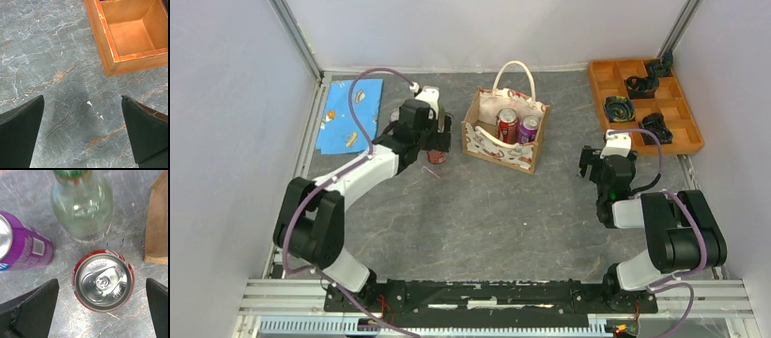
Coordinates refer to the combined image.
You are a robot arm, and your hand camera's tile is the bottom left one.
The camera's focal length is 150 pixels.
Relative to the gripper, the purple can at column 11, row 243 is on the left.
